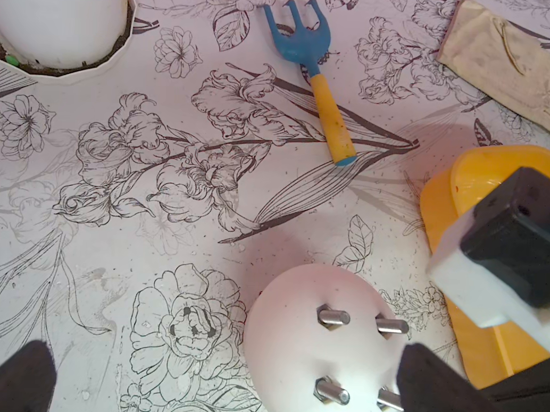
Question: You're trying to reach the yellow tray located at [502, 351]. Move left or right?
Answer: right

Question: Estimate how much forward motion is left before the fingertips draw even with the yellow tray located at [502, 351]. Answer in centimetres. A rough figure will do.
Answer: 14

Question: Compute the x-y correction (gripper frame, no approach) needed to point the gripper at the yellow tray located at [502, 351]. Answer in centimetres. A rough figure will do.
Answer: 23 right, then 18 down

